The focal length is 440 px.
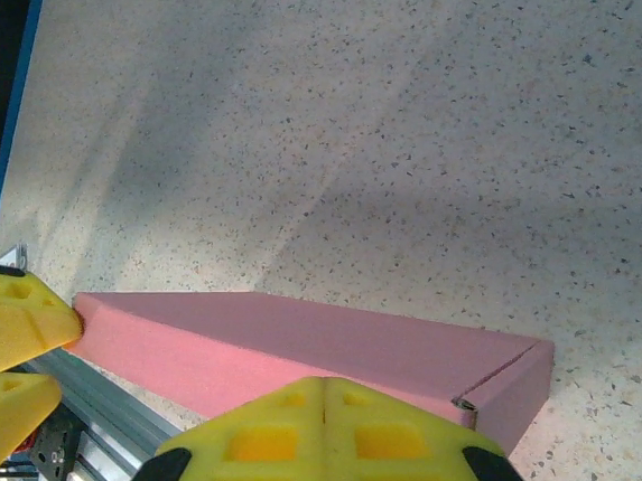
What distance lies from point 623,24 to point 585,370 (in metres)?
0.165

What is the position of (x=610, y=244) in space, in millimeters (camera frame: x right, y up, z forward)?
(133, -2, 200)

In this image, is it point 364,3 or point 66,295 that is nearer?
point 364,3

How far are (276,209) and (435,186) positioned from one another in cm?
11.9

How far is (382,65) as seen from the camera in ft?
0.923

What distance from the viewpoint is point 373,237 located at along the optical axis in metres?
0.270

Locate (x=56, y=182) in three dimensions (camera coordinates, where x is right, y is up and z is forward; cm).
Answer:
(-32.3, 7.0, 52.9)

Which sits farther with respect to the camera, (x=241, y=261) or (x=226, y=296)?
(x=241, y=261)

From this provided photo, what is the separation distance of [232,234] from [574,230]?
0.232 m

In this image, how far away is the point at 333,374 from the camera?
12.3 centimetres

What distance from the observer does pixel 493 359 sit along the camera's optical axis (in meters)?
0.157

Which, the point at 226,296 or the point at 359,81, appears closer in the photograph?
the point at 226,296

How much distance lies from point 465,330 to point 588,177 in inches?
3.70

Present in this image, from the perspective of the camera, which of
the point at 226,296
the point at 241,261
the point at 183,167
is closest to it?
the point at 226,296

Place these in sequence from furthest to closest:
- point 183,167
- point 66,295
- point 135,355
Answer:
point 66,295
point 183,167
point 135,355

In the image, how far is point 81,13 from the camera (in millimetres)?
547

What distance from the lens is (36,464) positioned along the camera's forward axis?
1.504 feet

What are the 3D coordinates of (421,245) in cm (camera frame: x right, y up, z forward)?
(5.8, -0.3, 25.2)

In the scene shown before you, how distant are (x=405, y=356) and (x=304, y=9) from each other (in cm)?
28.1

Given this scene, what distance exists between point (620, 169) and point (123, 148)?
427 mm

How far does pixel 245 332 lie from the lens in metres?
0.167

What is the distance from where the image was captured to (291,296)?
0.989 ft

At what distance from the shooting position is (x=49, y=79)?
0.579 m
